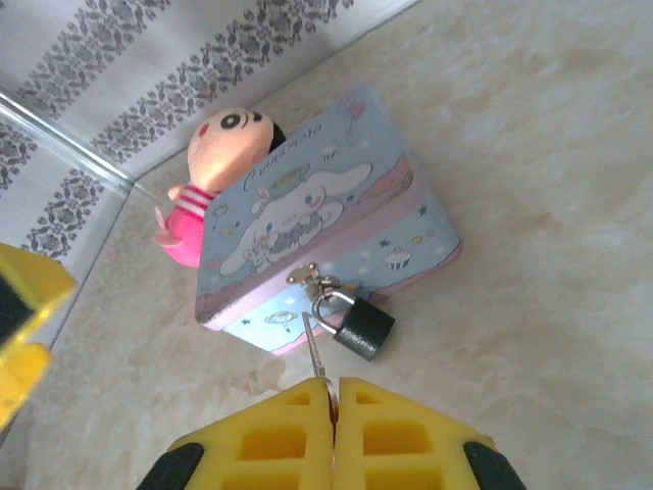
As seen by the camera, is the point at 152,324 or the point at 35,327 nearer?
the point at 35,327

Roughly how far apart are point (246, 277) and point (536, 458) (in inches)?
7.25

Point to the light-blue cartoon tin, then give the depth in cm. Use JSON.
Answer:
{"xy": [306, 219], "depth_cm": 25.1}

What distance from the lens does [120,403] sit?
42.2 cm

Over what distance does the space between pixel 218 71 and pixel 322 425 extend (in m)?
0.629

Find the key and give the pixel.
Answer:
(313, 345)

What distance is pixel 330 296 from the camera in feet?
0.845

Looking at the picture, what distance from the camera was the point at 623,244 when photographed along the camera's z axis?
7.90 inches

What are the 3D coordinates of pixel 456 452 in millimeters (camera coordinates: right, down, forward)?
(20, 31, 61)

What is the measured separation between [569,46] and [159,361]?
0.458 m

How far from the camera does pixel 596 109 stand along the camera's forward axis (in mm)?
249

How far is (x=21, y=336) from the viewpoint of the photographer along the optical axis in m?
0.139

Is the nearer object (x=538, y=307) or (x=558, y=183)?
(x=538, y=307)

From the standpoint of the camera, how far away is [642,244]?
7.71 inches

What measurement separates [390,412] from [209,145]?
369 mm

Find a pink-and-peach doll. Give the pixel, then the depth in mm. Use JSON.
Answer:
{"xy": [204, 179], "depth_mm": 400}

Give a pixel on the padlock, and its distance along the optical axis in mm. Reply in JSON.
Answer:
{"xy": [363, 327], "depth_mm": 249}

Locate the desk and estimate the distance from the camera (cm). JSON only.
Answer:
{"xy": [541, 153], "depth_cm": 25.8}

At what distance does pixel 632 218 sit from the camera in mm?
204

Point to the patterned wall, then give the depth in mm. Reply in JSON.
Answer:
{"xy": [122, 61], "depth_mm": 613}

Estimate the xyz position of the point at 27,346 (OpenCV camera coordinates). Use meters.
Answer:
(-0.178, 0.058, 0.235)

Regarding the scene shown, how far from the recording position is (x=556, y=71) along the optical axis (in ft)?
0.931

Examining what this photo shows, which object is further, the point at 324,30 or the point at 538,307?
the point at 324,30
